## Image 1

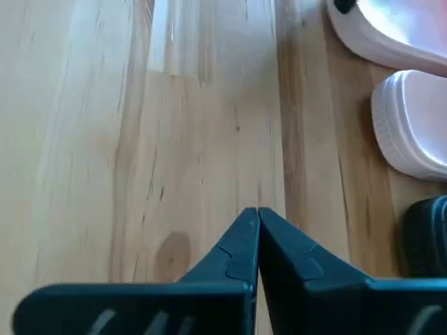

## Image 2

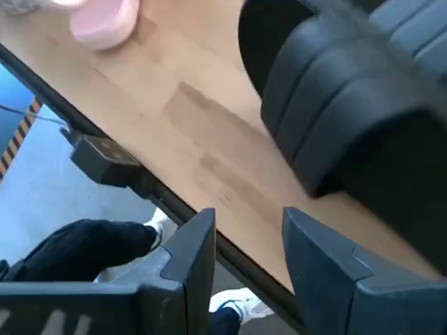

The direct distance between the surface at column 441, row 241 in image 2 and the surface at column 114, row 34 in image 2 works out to 356 mm.
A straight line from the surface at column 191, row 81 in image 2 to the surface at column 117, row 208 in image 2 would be 1134 mm long.
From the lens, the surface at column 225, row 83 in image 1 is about 191 mm away.
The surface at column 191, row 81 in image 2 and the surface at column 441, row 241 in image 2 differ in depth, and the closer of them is the surface at column 441, row 241 in image 2.
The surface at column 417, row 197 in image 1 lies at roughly 222 mm from the camera.
